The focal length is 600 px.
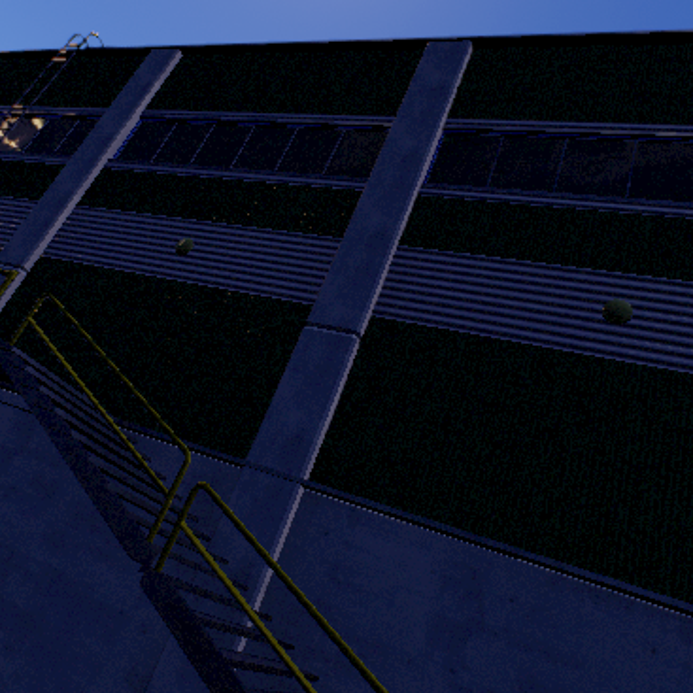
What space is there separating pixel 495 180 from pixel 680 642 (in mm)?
7484

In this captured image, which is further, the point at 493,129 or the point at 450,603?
the point at 493,129

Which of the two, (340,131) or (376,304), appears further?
(340,131)

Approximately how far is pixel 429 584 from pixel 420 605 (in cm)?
27

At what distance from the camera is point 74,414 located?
833cm

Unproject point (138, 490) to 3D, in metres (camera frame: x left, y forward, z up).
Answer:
(2.72, 7.97, -1.83)

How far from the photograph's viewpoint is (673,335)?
8.69 meters

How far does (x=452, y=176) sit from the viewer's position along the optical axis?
11339 mm

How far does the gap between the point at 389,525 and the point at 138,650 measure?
12.5 ft

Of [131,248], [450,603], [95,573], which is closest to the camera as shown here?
[450,603]

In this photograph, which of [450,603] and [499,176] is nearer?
[450,603]

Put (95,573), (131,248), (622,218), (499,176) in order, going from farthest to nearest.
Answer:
(131,248), (499,176), (622,218), (95,573)

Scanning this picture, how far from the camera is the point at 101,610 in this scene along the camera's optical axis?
8.86 meters

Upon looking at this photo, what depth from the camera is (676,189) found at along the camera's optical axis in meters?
9.96

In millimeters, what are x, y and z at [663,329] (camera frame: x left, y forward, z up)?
(-4473, 8768, 293)

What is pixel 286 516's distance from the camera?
8.65m

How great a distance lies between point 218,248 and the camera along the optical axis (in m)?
11.8

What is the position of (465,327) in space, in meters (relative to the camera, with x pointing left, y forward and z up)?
(-1.85, 9.57, 0.35)

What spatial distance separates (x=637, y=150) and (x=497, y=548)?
288 inches

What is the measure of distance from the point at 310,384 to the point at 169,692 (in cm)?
441

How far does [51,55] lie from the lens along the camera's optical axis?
1765 centimetres

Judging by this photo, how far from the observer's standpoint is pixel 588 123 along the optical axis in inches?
431

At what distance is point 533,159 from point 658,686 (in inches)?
322
